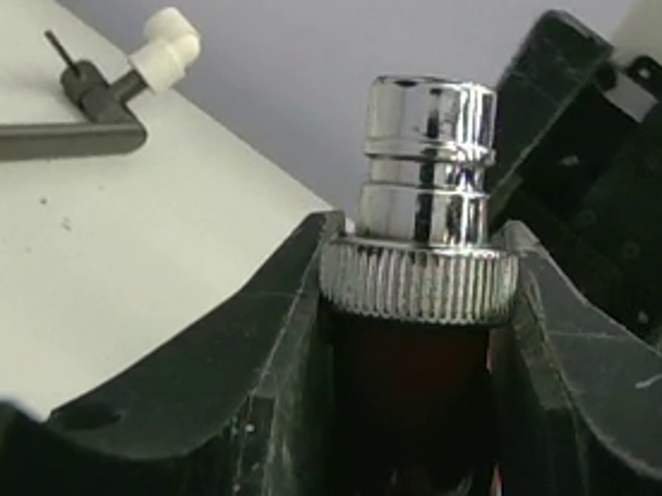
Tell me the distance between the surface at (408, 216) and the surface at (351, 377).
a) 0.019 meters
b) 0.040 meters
a

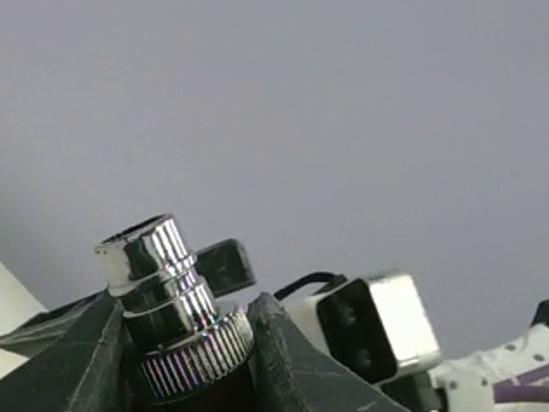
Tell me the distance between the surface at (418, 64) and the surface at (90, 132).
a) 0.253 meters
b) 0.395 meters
b

